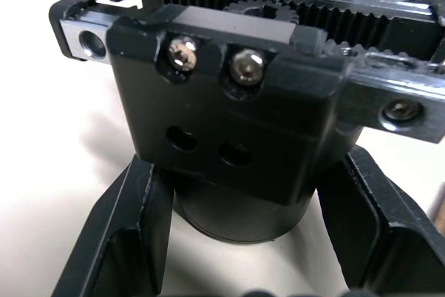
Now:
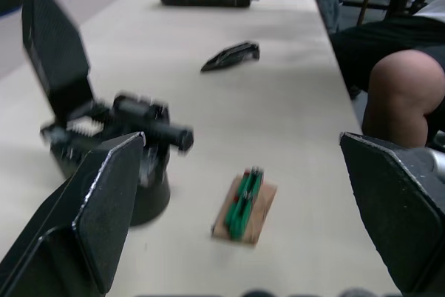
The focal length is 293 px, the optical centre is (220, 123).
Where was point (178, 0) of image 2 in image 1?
out of view
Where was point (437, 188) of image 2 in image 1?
on the gripper
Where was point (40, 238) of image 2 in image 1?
on the gripper
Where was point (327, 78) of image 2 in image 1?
out of view
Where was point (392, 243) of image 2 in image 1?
on the gripper
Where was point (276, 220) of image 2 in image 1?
out of view
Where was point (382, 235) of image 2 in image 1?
on the gripper
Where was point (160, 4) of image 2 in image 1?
out of view
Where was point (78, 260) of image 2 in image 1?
on the gripper
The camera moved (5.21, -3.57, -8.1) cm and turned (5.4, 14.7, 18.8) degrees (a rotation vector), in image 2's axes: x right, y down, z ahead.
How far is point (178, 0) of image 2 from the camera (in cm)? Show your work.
Same point in image 1: out of view, so can't triangulate
Estimated depth ≈ 54.7 cm
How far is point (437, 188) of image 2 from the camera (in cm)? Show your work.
Same point in image 1: it moves with the camera, so can't triangulate
Estimated depth ≈ 6.4 cm
